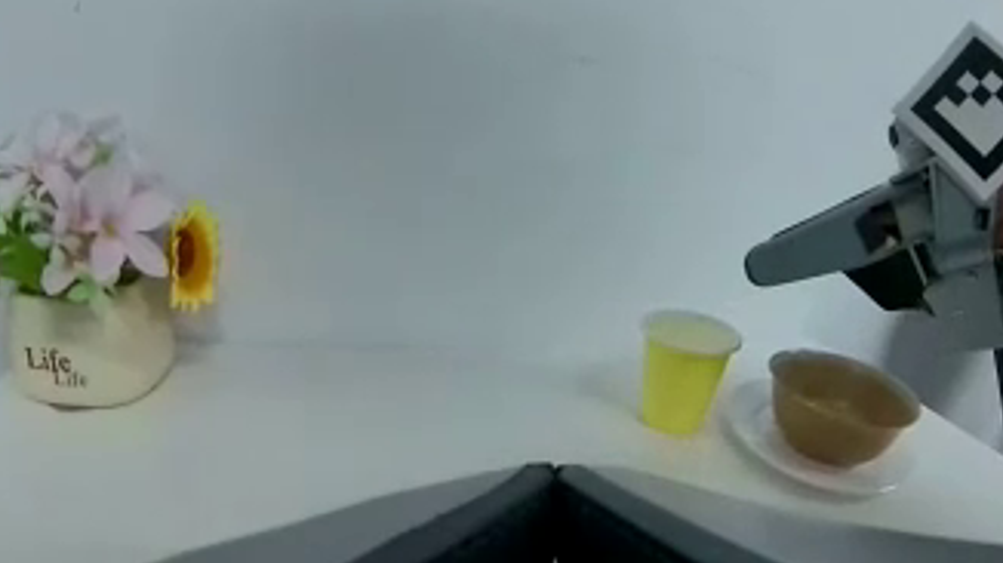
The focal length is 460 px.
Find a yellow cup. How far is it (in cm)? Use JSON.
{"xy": [684, 373], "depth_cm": 30.8}
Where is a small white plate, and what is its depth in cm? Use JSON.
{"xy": [749, 435], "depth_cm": 31.1}
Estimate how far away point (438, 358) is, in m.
0.39
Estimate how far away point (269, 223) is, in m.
0.35
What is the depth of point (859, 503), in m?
0.25
